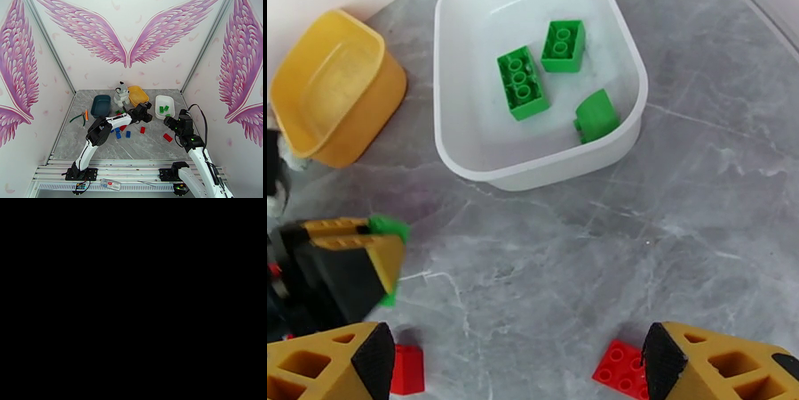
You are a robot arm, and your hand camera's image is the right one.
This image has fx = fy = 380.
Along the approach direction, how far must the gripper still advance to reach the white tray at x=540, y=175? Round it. 17 cm
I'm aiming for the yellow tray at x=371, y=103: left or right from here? Left
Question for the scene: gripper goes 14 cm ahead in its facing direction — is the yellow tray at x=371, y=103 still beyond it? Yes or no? Yes
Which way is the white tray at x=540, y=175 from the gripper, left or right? Right
